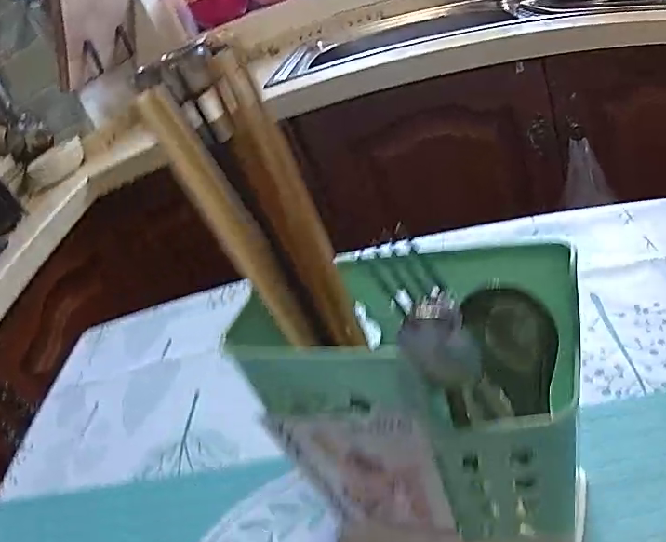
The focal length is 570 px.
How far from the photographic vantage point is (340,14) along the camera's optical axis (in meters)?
1.250

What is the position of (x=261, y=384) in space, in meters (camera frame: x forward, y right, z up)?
(0.201, -0.026, -0.040)

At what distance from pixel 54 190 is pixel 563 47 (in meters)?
0.849

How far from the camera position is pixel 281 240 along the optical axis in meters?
0.229

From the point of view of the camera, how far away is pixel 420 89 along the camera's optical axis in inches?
31.02

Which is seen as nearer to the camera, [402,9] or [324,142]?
[324,142]

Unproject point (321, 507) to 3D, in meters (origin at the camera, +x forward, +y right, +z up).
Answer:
(0.305, -0.007, -0.133)

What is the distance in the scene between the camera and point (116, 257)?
94.4 centimetres

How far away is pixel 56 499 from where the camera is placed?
1.295 feet

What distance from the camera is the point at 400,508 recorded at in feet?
0.705

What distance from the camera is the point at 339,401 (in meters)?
0.190

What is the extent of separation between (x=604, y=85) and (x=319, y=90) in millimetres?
406

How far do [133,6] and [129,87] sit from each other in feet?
0.663

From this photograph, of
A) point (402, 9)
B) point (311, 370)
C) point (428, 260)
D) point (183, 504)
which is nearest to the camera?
point (311, 370)

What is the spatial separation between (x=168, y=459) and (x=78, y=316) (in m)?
0.509

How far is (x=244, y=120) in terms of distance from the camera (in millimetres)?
226

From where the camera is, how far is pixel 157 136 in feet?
0.760

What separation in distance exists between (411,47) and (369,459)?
2.380ft

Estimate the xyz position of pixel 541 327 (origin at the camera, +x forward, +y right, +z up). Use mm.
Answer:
(196, 75, -18)

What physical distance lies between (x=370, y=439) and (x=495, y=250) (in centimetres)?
8.3

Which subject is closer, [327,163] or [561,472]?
[561,472]

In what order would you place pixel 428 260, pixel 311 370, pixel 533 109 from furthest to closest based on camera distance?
pixel 533 109 > pixel 428 260 > pixel 311 370

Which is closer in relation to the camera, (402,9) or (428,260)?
(428,260)
